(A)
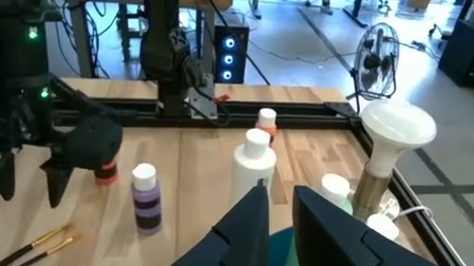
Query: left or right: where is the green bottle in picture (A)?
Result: Right.
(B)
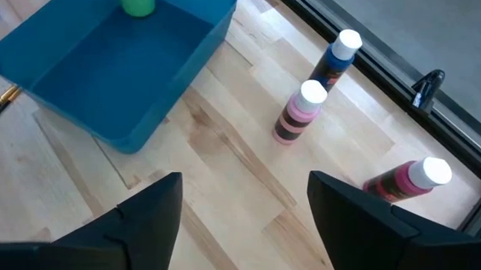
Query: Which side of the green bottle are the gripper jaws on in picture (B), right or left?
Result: Right.
